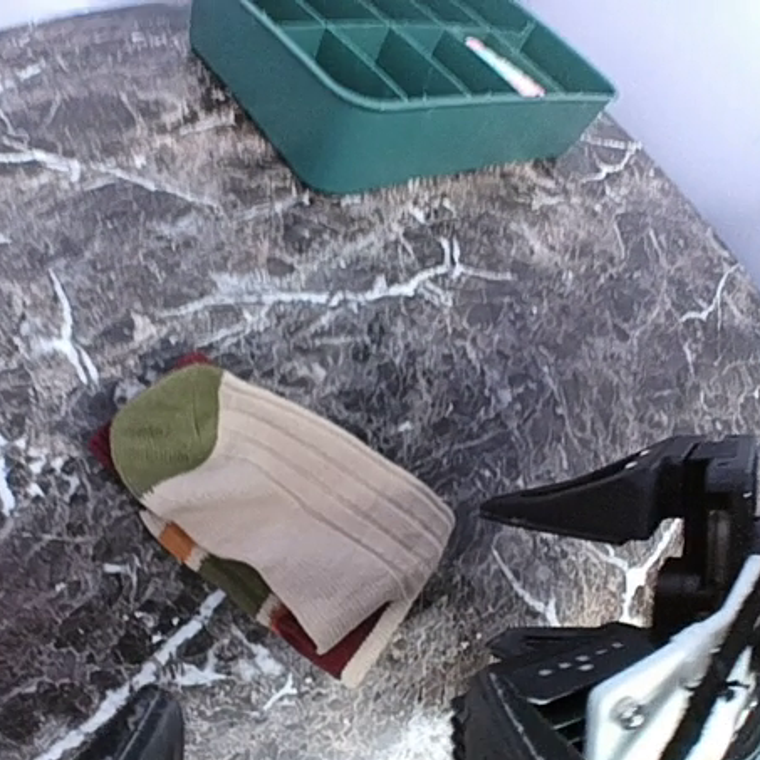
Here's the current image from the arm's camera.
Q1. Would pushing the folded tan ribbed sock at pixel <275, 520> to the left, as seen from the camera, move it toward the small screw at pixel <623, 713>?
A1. no

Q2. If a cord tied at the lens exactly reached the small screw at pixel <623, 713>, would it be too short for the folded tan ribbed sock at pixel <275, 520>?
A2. yes

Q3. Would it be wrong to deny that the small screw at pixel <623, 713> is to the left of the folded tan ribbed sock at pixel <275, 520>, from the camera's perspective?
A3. no

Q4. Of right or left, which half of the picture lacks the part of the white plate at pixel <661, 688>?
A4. left

